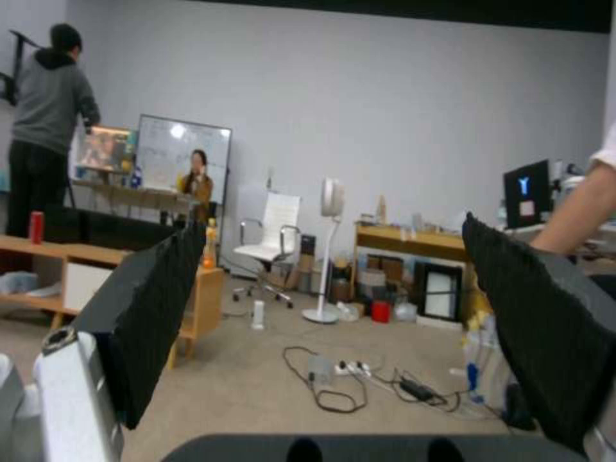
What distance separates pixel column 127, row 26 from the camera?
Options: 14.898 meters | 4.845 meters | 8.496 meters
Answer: 4.845 meters
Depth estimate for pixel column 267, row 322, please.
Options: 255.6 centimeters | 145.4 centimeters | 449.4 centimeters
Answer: 255.6 centimeters
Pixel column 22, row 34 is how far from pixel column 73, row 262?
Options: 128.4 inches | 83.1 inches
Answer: 128.4 inches
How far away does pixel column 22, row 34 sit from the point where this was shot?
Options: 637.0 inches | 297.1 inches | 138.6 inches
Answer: 138.6 inches
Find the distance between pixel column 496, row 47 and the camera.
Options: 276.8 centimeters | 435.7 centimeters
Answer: 435.7 centimeters
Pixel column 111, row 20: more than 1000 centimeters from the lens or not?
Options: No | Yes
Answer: No
